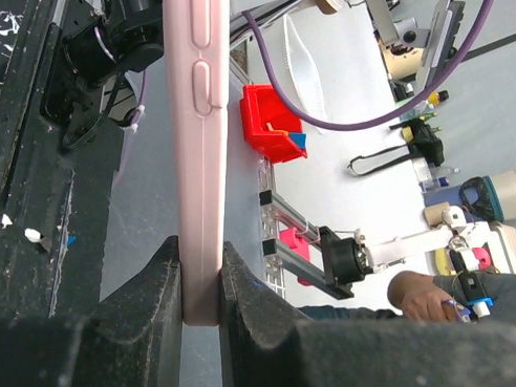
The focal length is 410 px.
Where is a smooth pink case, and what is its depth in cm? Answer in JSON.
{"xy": [200, 99], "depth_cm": 8.6}
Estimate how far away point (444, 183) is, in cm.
219.1
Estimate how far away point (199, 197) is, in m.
0.100
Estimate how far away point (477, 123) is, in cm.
233.9
